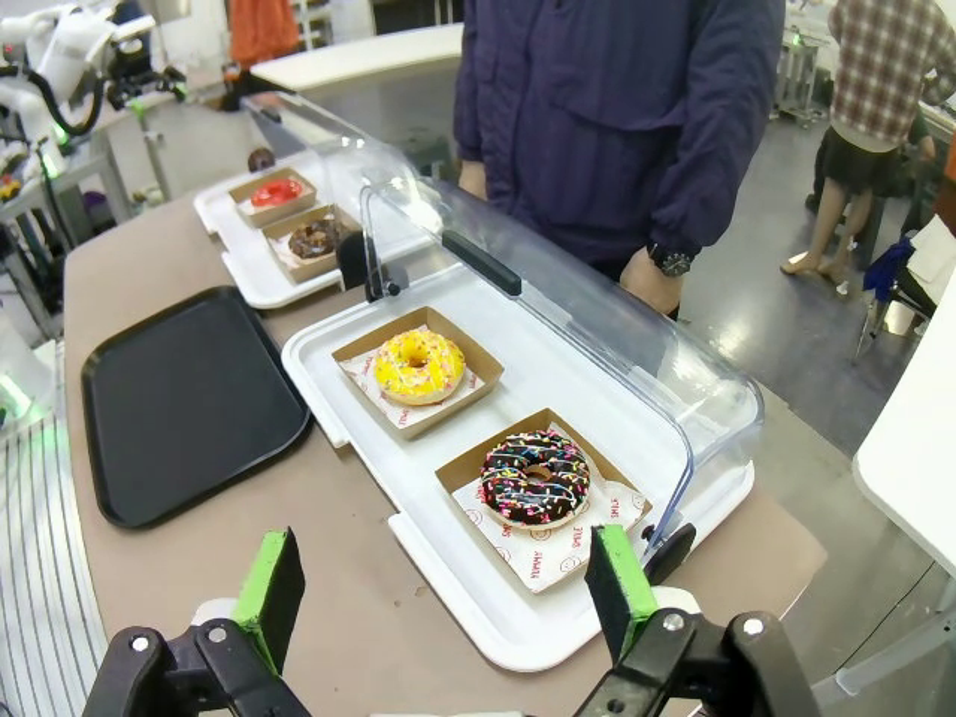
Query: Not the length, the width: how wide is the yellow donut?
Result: 0.093 metres
